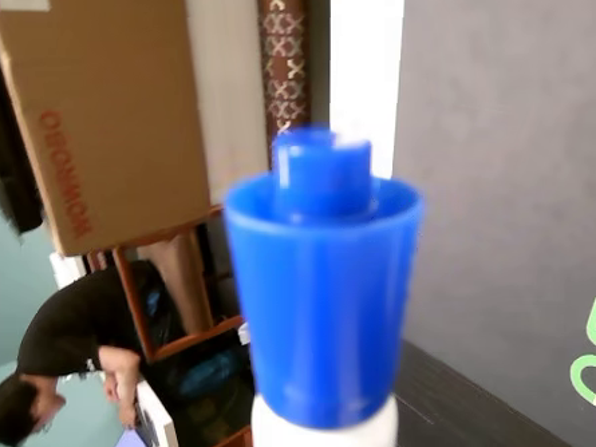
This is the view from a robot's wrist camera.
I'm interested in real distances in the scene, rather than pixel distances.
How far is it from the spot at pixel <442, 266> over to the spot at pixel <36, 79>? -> approx. 50.2cm
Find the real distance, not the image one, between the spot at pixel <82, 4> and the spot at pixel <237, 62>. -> approx. 21.6cm
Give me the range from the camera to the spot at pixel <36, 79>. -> approx. 57.1cm
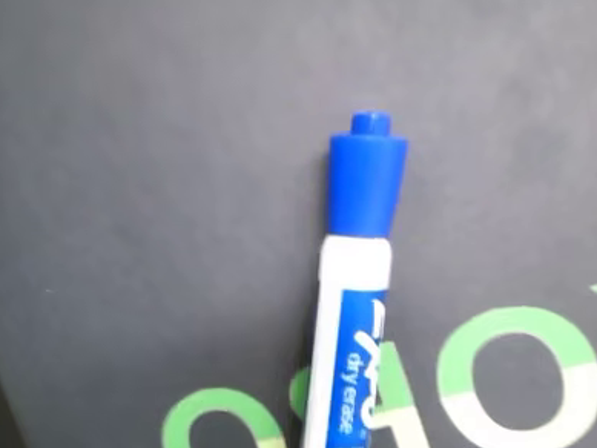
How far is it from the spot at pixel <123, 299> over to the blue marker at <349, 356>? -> approx. 6.9cm
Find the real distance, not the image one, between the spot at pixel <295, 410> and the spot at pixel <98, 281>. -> approx. 6.8cm
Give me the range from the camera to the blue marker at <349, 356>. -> approx. 12.4cm
